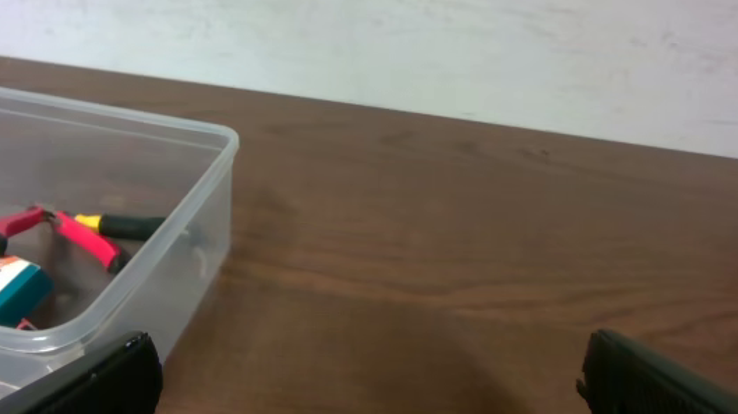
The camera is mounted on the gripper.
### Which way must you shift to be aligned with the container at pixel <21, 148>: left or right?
left

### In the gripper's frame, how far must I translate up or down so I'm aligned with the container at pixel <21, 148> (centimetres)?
3.5 cm down

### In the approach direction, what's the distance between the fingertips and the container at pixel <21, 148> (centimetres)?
about 26.1 cm

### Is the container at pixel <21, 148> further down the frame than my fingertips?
no

